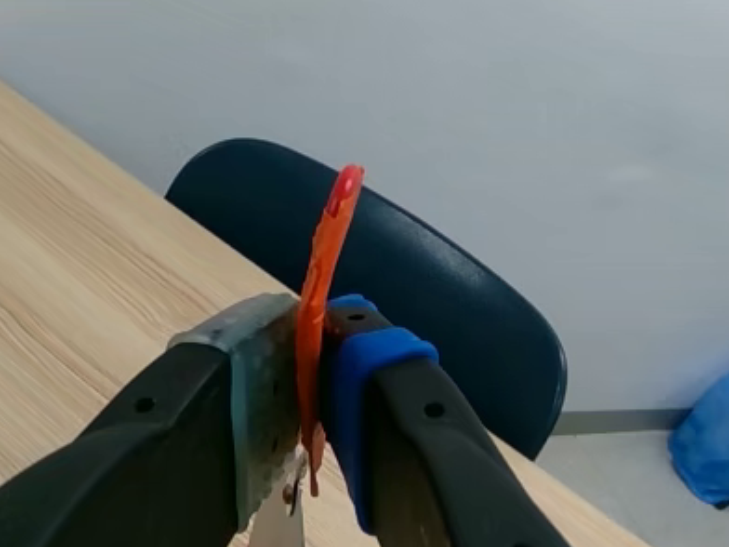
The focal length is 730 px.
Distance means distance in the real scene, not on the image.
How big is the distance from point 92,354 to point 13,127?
329mm

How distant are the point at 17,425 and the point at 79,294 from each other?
0.14 m

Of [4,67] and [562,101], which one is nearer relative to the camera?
[4,67]

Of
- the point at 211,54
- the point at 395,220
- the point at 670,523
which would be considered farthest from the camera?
the point at 670,523

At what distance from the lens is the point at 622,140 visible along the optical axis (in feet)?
4.01

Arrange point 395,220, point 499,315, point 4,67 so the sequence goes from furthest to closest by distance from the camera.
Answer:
point 4,67 → point 395,220 → point 499,315

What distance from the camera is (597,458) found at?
177.9 centimetres

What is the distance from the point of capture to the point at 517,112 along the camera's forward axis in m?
1.13

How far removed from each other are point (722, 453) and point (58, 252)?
163.3cm

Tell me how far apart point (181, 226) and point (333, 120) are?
1.367 ft

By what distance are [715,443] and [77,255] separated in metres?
1.62

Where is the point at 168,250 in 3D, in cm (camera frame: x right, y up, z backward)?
(-17.4, 2.0, -65.1)

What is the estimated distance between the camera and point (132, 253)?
0.63 m

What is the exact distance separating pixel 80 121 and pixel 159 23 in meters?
0.16

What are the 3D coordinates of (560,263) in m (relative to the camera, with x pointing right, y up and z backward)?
(0.372, 0.019, -1.376)

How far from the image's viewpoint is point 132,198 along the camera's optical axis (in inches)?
27.55

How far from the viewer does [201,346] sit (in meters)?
0.10

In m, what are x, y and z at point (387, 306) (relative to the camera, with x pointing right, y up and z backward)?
(0.021, -0.030, -0.670)

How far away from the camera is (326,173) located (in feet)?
2.33

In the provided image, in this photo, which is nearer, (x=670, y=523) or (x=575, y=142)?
(x=575, y=142)

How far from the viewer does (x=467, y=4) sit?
989 millimetres

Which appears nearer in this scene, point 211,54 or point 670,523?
point 211,54

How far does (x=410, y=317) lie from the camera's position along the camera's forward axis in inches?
26.05
